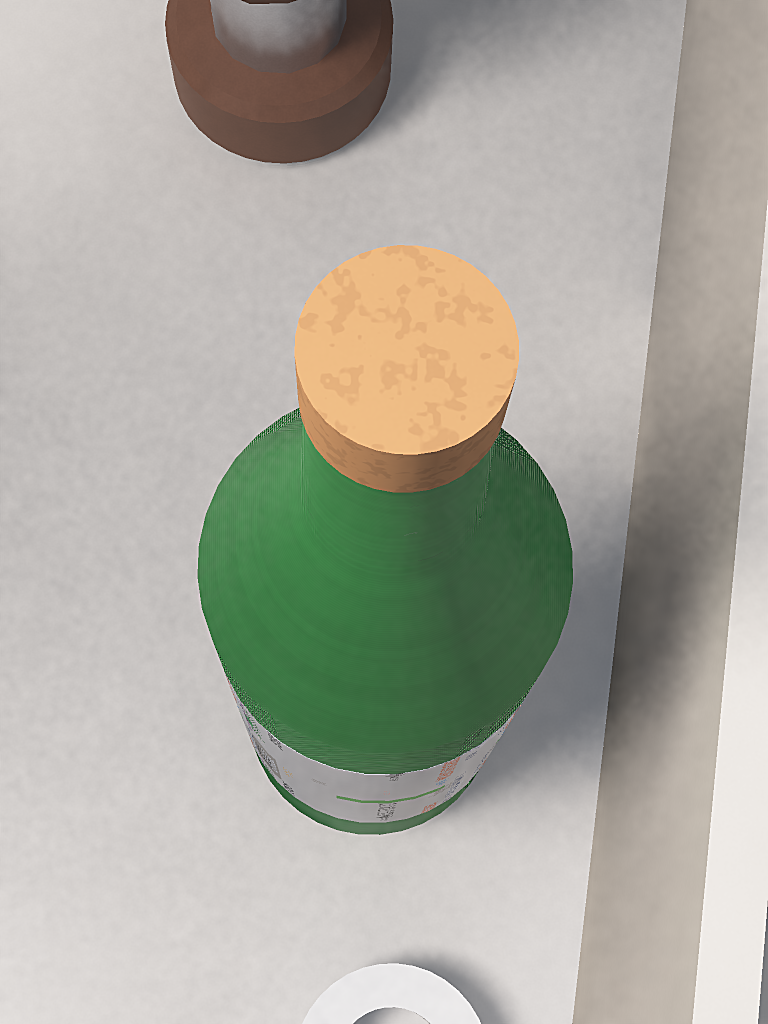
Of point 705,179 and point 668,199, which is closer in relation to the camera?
point 705,179

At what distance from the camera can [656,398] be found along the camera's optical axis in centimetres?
49.9

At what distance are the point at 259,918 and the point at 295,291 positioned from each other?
20.6 cm

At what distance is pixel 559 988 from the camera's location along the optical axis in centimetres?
48.0

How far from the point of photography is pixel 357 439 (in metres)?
0.209

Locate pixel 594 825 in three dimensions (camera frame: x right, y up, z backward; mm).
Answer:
(65, -97, -494)

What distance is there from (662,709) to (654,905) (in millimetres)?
52

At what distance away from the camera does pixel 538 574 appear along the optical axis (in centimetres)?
30.3

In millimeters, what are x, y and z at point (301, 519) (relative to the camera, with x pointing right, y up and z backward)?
(-14, -1, -274)

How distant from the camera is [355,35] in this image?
0.530m

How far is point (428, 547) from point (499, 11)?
1.213 feet

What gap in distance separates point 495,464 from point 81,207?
305mm

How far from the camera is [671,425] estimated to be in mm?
460

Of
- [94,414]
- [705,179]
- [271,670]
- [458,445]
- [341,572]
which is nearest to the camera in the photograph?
[458,445]

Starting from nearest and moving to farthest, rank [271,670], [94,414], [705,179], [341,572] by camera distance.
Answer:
[341,572], [271,670], [705,179], [94,414]

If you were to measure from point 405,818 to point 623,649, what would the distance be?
0.088m

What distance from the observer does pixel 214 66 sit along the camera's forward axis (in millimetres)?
525

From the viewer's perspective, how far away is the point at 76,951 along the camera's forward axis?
1.574ft

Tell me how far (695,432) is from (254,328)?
17.8 centimetres

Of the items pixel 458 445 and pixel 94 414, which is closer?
pixel 458 445

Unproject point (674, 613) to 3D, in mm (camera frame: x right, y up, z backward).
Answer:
(74, -26, -407)

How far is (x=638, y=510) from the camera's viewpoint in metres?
0.502
